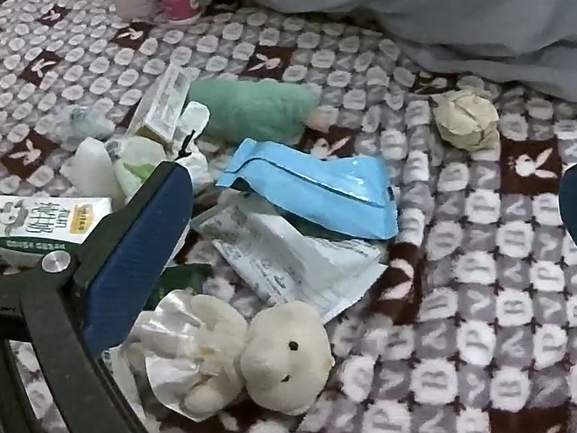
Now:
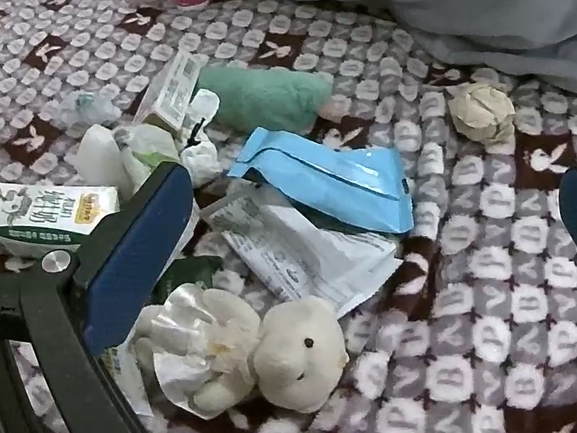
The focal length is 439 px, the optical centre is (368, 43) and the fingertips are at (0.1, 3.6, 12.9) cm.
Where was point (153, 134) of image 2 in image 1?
[144, 146]
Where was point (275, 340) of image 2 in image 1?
[260, 342]
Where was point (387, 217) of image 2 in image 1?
[372, 224]
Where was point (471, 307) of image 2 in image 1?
[456, 311]
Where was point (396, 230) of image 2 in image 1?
[380, 237]
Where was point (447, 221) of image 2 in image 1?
[432, 227]
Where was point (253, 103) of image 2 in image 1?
[239, 115]
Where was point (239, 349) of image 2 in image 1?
[225, 352]
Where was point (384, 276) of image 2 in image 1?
[369, 281]
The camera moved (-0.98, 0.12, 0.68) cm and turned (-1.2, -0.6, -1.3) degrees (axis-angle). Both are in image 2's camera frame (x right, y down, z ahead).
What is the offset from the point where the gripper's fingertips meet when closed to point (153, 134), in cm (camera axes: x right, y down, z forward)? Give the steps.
In image 1: (144, 146)
Lens distortion: too large to triangulate
Depth by eye ≈ 28.9 cm
Right of the camera ≈ -15.8 cm
Down from the camera ≈ 6.7 cm
Offset = (right, down, depth) - fingertips = (-15.8, 6.7, 28.9) - (0.1, 3.6, 12.9) = (-15.9, 3.1, 16.0) cm
Between the fingers? no
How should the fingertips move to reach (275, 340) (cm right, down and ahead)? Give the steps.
In image 1: (260, 342)
Lens distortion: too large to triangulate
Depth by eye ≈ 16.6 cm
Right of the camera ≈ -4.3 cm
Down from the camera ≈ 13.7 cm
Offset = (right, down, depth) - fingertips = (-4.3, 13.7, 16.6) - (0.1, 3.6, 12.9) = (-4.4, 10.1, 3.7) cm
Between the fingers? no
